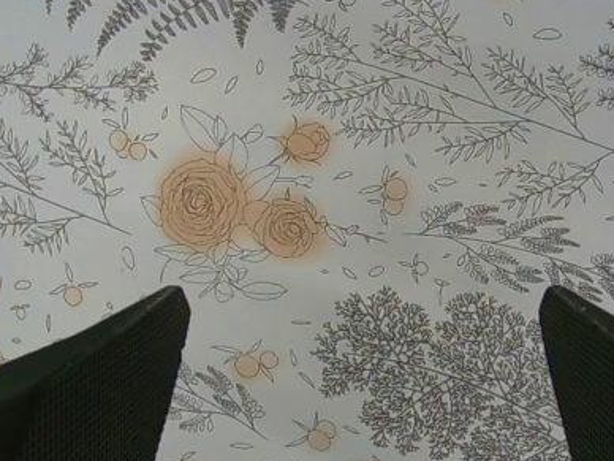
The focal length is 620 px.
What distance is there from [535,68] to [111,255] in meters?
0.21

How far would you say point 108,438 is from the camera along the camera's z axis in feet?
0.36

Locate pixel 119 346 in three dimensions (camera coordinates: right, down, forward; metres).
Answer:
(-0.033, 0.020, 0.113)

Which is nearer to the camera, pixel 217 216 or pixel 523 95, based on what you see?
pixel 523 95

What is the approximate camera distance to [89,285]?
304mm

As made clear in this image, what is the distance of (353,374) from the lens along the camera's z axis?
285 millimetres

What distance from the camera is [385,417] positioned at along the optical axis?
284 millimetres

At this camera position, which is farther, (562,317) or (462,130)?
(462,130)

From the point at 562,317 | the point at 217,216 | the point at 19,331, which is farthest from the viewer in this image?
the point at 19,331

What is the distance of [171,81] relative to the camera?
28.7 centimetres

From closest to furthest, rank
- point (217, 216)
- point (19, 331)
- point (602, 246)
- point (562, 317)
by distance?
point (562, 317) < point (602, 246) < point (217, 216) < point (19, 331)

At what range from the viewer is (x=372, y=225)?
0.28m

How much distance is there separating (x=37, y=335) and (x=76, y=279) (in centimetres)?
3.4

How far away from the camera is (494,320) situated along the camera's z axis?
271 mm

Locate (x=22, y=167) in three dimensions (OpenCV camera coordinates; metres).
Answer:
(-0.132, -0.030, 0.304)

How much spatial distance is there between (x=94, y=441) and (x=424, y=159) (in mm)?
198

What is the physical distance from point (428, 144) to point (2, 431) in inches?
8.60

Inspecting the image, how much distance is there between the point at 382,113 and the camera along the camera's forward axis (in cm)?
27.1

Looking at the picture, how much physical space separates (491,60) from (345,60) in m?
0.06

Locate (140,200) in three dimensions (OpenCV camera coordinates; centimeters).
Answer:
(-7.6, -1.4, 29.5)

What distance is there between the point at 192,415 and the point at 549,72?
225 millimetres

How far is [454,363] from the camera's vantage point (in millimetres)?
276

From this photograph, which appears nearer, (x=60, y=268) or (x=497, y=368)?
(x=497, y=368)
